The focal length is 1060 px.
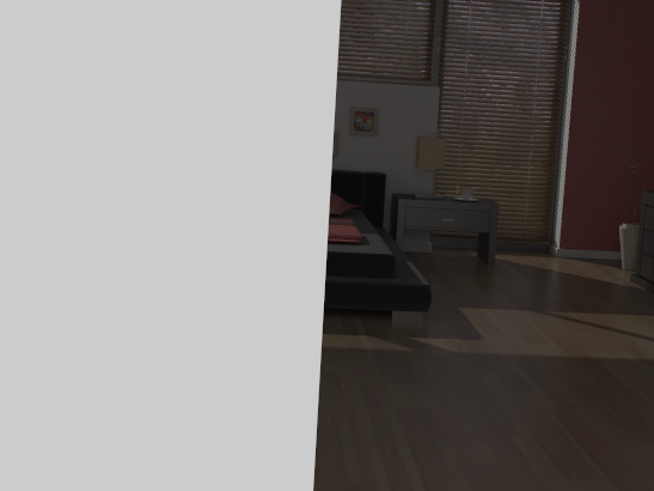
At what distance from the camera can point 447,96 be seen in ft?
26.0

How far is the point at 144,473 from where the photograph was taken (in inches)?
53.2

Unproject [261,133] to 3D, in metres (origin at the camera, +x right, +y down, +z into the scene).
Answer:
(-0.08, -0.14, 1.30)

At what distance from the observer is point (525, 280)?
671 centimetres

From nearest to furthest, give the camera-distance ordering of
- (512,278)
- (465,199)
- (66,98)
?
(66,98)
(512,278)
(465,199)

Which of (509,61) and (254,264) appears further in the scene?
(509,61)

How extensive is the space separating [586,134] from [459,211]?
4.19ft

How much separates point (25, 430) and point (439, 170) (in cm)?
635

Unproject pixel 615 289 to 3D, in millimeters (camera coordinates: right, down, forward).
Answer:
(1809, 274, 6583)

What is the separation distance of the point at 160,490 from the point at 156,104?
0.48m

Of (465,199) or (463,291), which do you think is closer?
(463,291)

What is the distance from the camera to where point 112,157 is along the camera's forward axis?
4.24 feet

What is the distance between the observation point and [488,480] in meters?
3.11

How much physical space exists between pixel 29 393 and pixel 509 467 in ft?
7.14

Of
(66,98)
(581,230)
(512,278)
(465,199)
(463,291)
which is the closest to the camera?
(66,98)

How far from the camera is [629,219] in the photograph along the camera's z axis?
739cm

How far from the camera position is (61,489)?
1348mm

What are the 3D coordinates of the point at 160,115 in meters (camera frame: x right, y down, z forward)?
(-0.20, -0.16, 1.29)

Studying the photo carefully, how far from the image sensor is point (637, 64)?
25.3 ft

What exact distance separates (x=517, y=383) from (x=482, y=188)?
3919mm

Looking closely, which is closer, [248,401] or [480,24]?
[248,401]

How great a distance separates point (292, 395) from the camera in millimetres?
1345

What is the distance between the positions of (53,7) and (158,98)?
160 millimetres
